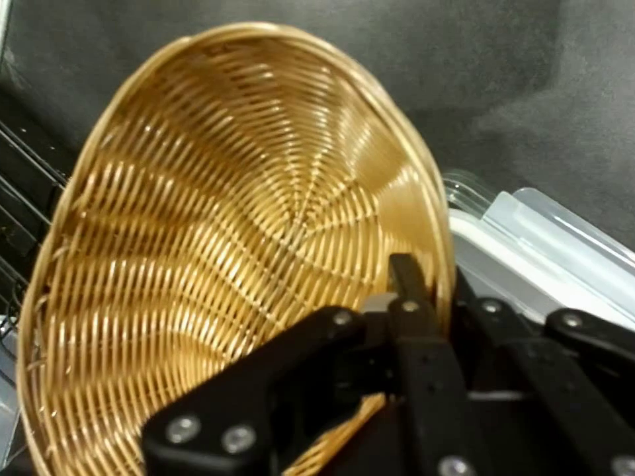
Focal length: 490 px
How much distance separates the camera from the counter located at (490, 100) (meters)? 0.252 meters
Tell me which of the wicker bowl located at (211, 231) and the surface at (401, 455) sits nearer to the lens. the surface at (401, 455)
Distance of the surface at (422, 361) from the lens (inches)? 3.8 inches
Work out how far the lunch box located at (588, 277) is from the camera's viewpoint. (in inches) 8.2 inches
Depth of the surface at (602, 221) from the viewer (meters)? 0.250 meters
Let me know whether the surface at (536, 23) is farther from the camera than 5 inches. yes
